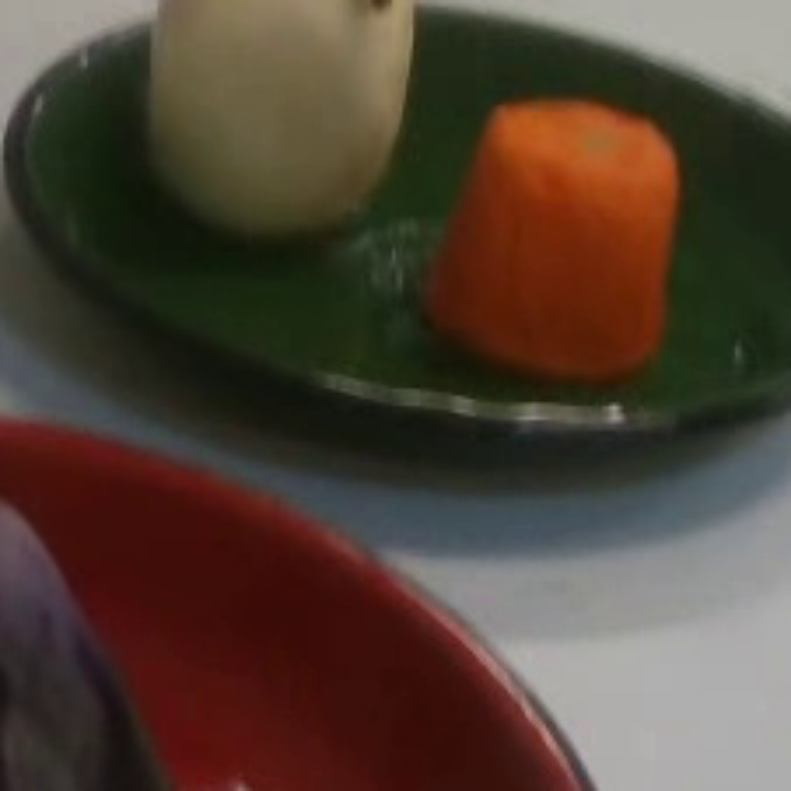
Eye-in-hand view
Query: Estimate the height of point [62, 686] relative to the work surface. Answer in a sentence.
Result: Its height is 35mm.
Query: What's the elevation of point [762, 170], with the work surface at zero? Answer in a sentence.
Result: Its height is 24mm.
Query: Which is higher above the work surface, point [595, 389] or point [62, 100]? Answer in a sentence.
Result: Point [62, 100] is higher.
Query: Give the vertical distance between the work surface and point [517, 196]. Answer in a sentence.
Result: Its height is 44mm.
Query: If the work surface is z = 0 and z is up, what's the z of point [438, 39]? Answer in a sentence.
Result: Its height is 29mm.
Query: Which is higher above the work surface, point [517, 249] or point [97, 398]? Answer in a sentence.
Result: It's point [517, 249].
